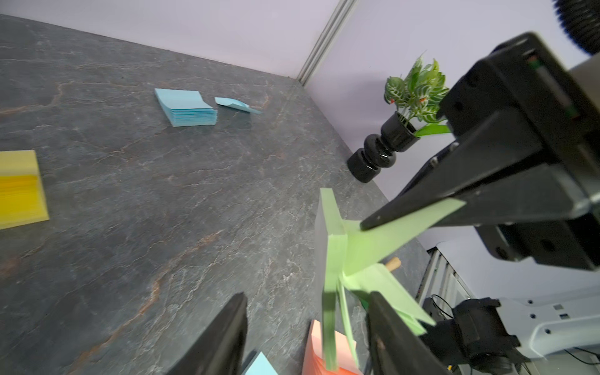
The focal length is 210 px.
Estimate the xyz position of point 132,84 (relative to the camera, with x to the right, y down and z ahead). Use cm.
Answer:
(-28.5, -15.8, 35.3)

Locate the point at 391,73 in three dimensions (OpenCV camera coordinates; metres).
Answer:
(0.262, -0.308, 0.624)

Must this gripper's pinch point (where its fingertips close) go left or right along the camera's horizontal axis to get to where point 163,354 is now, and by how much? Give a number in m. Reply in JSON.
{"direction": "left", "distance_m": 0.133}

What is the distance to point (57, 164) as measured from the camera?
23.6cm

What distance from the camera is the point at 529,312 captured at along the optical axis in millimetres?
284

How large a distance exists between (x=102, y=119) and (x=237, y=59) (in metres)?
0.39

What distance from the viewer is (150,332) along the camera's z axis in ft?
0.67

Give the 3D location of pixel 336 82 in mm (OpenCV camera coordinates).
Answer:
(117, -328, 722)

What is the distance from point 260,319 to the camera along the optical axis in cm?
26.5

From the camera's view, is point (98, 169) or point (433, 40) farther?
point (433, 40)

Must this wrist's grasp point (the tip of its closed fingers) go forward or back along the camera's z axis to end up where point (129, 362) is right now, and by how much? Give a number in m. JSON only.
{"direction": "forward", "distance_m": 0.092}

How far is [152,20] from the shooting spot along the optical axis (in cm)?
41.7

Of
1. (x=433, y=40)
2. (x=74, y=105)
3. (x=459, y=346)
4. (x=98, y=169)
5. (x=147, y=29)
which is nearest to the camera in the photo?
(x=98, y=169)

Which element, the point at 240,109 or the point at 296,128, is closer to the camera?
the point at 240,109

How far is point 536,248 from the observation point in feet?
0.32

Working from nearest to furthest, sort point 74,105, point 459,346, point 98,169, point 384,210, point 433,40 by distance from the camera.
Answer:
point 384,210 < point 98,169 < point 74,105 < point 459,346 < point 433,40

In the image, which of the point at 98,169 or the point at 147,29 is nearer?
the point at 98,169

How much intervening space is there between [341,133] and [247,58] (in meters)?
0.37

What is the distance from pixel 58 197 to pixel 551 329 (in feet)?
1.94

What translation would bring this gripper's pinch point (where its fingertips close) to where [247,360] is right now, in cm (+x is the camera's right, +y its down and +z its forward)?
(-6.1, 13.2, 13.9)

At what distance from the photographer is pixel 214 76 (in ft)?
1.62

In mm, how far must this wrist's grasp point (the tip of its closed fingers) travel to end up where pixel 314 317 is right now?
247

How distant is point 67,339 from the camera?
0.18 metres

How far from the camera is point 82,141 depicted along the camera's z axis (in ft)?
0.86

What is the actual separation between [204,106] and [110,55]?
16.4 centimetres

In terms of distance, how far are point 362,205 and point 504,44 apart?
478 millimetres

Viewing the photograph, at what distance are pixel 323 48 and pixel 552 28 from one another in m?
0.54
